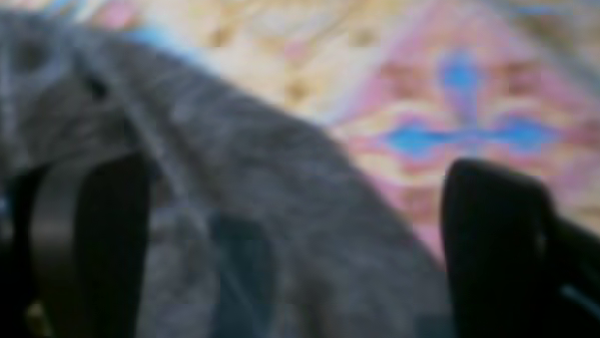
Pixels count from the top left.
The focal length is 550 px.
pixel <471, 73> depth estimate (cm)	20
pixel <194, 3> depth estimate (cm)	20
pixel <428, 335> depth estimate (cm)	16
pixel <171, 26> depth estimate (cm)	20
pixel <379, 116> depth estimate (cm)	19
